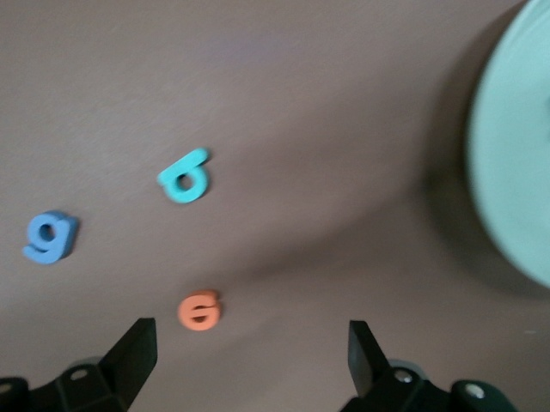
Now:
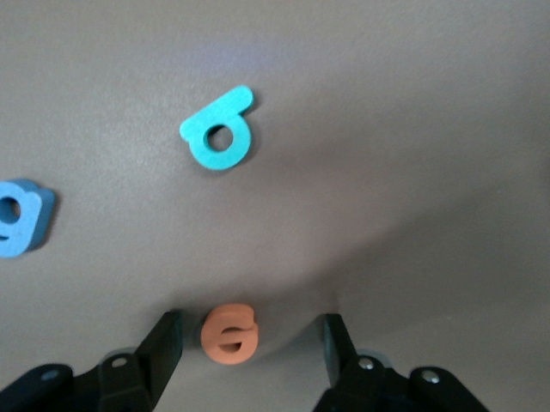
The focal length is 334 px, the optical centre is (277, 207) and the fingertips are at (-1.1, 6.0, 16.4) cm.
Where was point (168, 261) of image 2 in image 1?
[155, 262]
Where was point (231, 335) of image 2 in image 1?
[200, 310]
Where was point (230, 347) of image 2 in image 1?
[200, 318]
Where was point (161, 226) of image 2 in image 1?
[149, 239]
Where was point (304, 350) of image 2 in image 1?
[254, 317]
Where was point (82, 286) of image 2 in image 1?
[97, 281]
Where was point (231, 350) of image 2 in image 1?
[201, 321]
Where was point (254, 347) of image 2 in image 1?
[218, 317]
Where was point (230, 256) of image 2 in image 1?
[197, 257]
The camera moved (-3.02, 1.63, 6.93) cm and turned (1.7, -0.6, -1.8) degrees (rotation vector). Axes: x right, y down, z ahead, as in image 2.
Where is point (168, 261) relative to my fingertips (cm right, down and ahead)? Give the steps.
Same point in image 1: (155, 262)
Lens distortion: small, but there's too little parallax to triangulate reliably
Estimated depth ≈ 14.7 cm
Right of the camera = (x - centre x) · depth / focal length = (168 - 277) · 14.7 / 334 = -4.8 cm
Down from the camera = (y - centre y) · depth / focal length = (261 - 207) · 14.7 / 334 = 2.4 cm
Offset = (right, down, depth) - fingertips = (-4.8, 2.4, 14.7) - (-1.1, 6.0, 16.4) = (-3.7, -3.6, -1.7) cm
Between the fingers? no
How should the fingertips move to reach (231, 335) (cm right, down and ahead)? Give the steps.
Same point in image 1: (200, 310)
Lens distortion: small
With the camera's turn undone = (200, 310) rotated by (-1.7, 0.6, 1.8) degrees = (200, 318)
Shift in x = 200 - 231 = -31 px
Pixels from centre = 200 - 277 = -77 px
Depth = (focal length · move right - pixels from centre · move ahead) / shift = (334 · (-3.02) - (-77) · 6.93) / (-31) = (-1008.68 - (-533.61)) / (-31) = -475.07 / (-31) = 15.3 cm
Right of the camera = (x - centre x) · depth / focal length = (231 - 277) · 15.3 / 334 = -2.1 cm
Down from the camera = (y - centre y) · depth / focal length = (335 - 207) · 15.3 / 334 = 5.9 cm
Offset = (right, down, depth) - fingertips = (-2.1, 5.9, 15.3) - (-1.1, 6.0, 16.4) = (-1.0, -0.1, -1.1) cm
Between the fingers? yes
